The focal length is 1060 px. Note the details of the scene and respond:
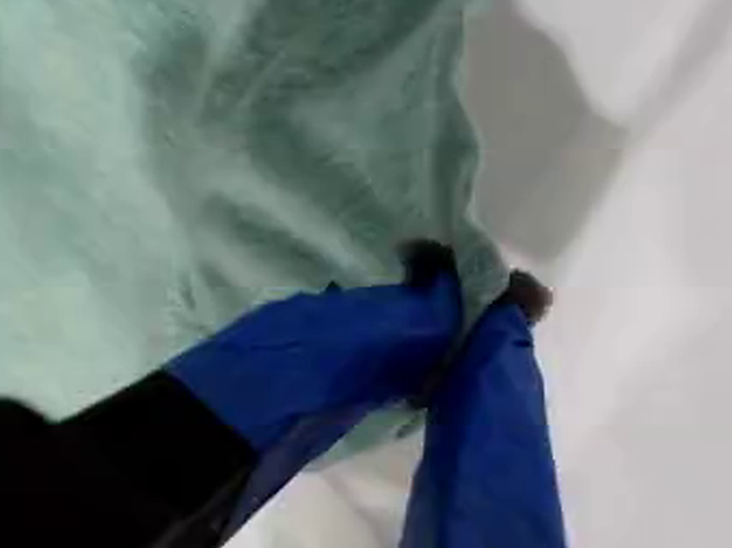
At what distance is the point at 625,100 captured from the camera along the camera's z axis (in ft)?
0.64

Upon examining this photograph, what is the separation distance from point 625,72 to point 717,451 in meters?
0.08

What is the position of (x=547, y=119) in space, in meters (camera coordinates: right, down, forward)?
(0.034, -0.029, 0.201)

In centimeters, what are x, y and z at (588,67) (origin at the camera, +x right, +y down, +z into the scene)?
(4.1, -3.8, 19.5)

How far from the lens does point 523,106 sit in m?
0.20

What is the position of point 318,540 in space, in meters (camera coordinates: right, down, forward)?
(-0.013, 0.074, 0.290)

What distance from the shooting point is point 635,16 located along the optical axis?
0.618 feet

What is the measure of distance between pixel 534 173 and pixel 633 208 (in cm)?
2.0

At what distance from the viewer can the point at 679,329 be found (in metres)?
0.21

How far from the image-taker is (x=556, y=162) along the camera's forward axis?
20.4cm

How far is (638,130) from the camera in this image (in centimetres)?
19.7

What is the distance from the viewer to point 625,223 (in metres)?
0.20

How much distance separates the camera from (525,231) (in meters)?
0.21

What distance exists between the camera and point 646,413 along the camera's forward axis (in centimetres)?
22.0
